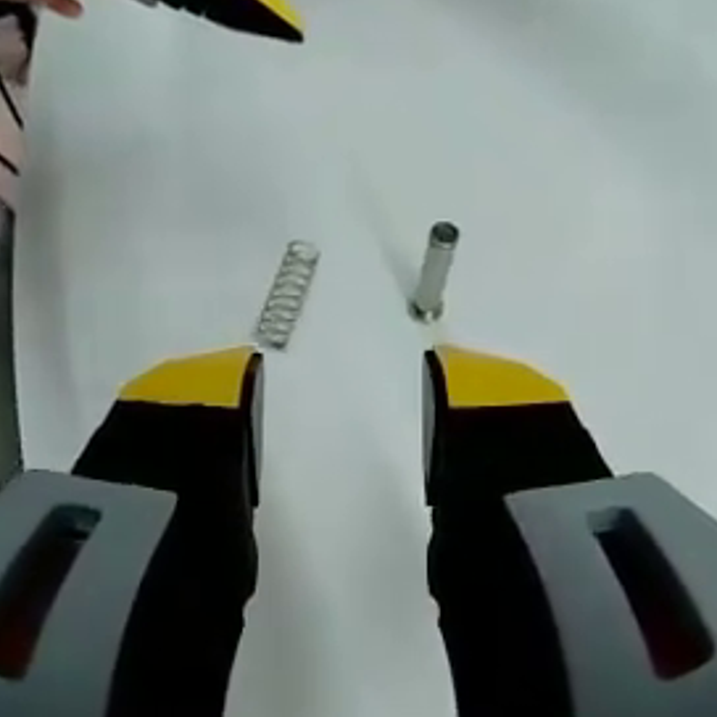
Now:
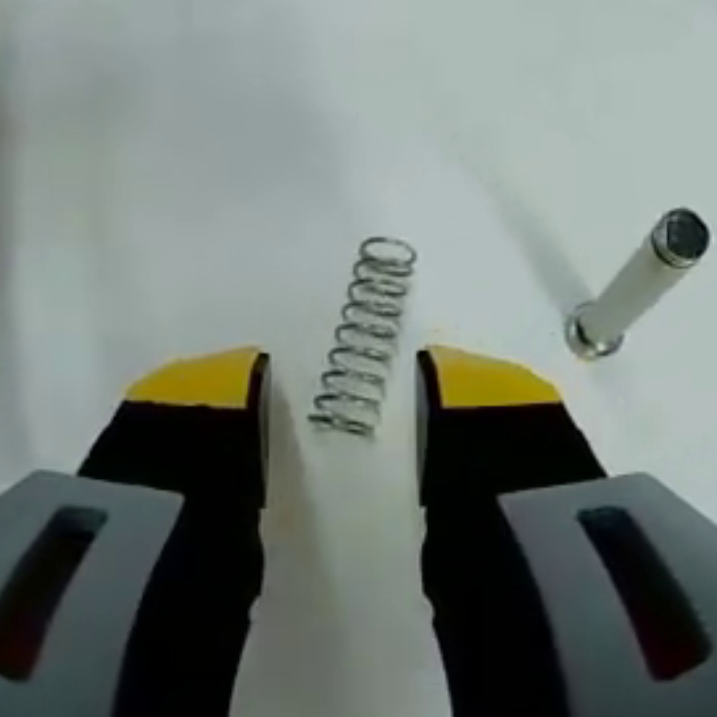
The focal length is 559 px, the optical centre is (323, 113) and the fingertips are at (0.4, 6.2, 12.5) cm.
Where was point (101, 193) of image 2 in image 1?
[126, 227]
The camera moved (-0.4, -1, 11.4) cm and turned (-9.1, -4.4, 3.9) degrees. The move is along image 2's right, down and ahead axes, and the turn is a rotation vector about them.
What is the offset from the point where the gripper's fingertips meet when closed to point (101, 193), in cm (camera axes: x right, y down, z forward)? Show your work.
Match in image 1: (126, 227)
Lens distortion: significant, but it mostly cancels in the depth
With the camera's turn undone = (126, 227) rotated by (9.1, 4.4, -3.9) degrees = (181, 146)
Disparity in x = 181 − 101 = 80 px
Pixels from centre = 181 − 323 = -142 px
Depth = (focal length × move right − pixels from centre × move ahead) ÷ disparity = (559 × (-0.4) − (-142) × 11.4) ÷ 80 = (-223.6 − (-1618.8)) ÷ 80 = 1395.2 ÷ 80 = 17.4 cm
Right of the camera ≈ -7.4 cm
Down from the camera ≈ 2.7 cm
Offset = (right, down, depth) − fingertips = (-7.4, 2.7, 17.4) − (0.4, 6.2, 12.5) = (-7.8, -3.5, 4.9) cm
Would the fingertips close on that exact spot? no
